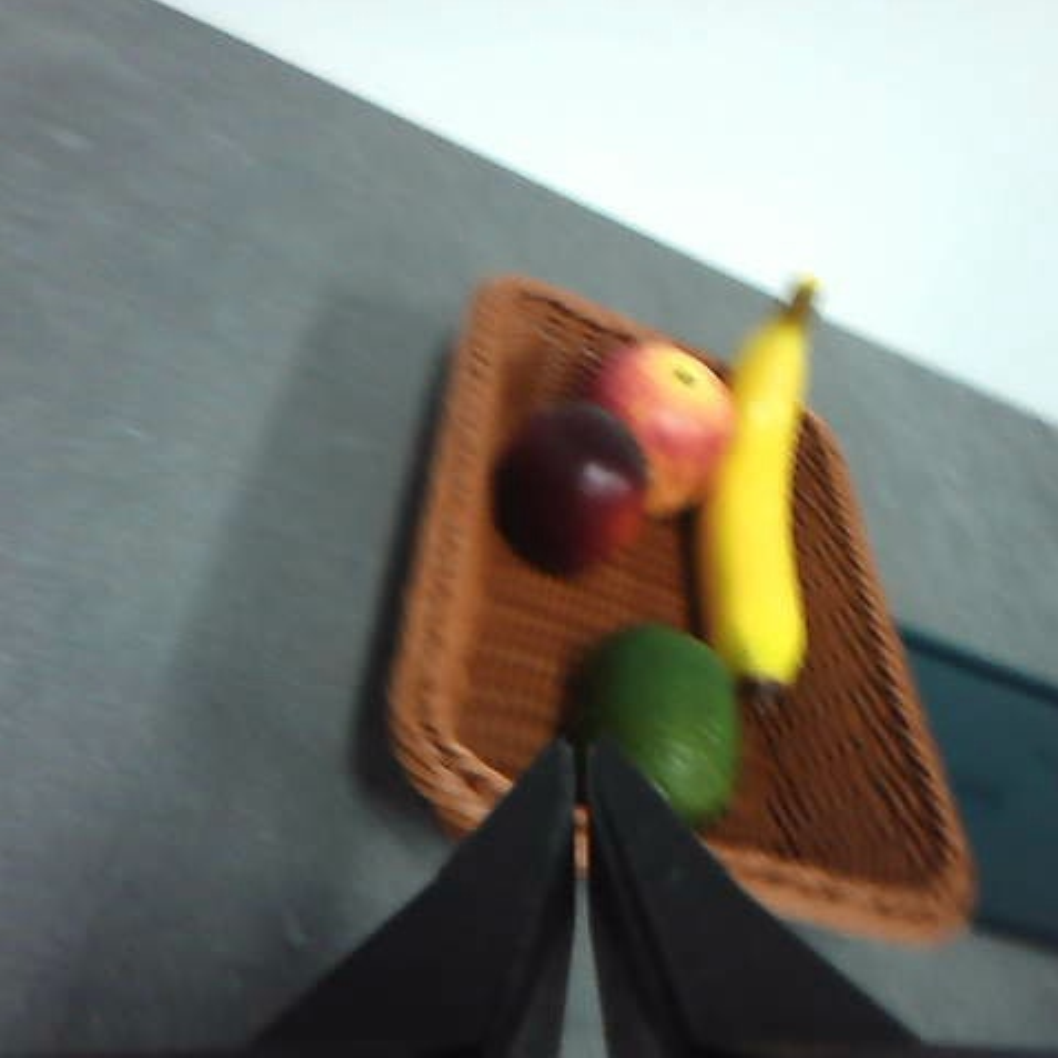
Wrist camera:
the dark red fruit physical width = 2.5 inches
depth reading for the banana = 15.9 inches
